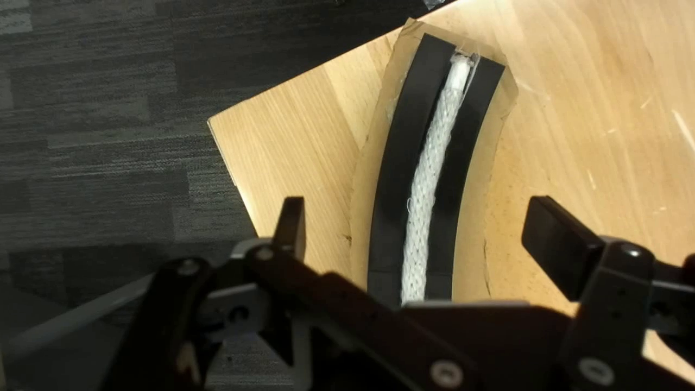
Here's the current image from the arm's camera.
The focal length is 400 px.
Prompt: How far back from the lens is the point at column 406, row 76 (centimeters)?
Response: 31.4 centimetres

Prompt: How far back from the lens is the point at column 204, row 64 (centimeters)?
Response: 133.1 centimetres

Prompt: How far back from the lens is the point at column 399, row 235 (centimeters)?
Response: 31.5 centimetres

